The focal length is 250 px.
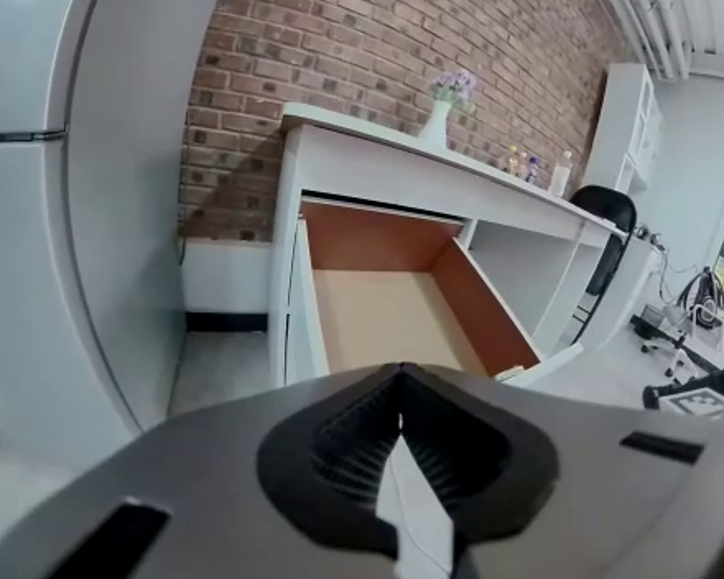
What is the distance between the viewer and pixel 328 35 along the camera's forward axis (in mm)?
537

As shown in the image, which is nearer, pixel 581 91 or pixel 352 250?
pixel 352 250

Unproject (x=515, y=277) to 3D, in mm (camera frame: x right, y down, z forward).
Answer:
(584, -31, 842)

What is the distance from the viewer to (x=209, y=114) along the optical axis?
585mm

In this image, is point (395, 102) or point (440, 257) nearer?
point (440, 257)

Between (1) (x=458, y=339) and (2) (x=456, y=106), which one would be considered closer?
(1) (x=458, y=339)

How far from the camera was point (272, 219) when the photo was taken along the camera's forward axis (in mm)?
823

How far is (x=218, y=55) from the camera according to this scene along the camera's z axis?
0.492 m

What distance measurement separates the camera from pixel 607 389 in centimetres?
93.3

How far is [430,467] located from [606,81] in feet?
7.929

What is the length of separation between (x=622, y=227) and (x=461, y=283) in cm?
147.4

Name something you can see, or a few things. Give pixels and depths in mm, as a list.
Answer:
- drawer (385, 316): 403 mm

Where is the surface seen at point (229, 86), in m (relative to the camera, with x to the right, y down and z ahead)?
(-0.418, -0.571, 0.556)

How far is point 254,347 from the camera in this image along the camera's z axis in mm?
903

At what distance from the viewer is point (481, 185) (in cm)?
37.2

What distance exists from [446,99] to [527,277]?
68.7 cm

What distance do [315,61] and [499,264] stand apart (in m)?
1.000

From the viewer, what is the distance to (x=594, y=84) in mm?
860
